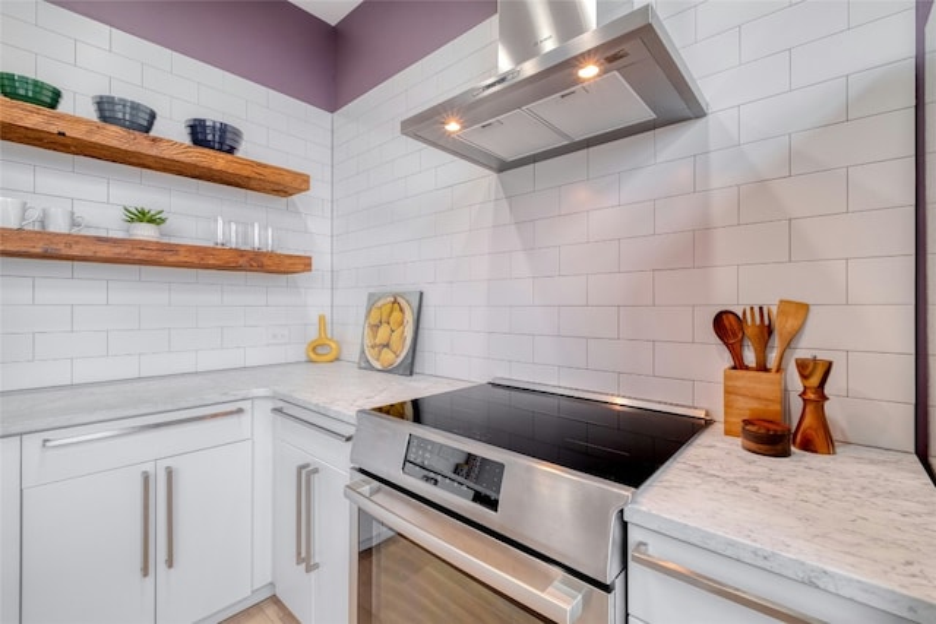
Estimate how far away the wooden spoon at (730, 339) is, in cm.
108.6
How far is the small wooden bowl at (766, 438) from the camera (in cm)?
88.2
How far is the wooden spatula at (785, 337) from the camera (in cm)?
101.2
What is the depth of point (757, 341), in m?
1.05
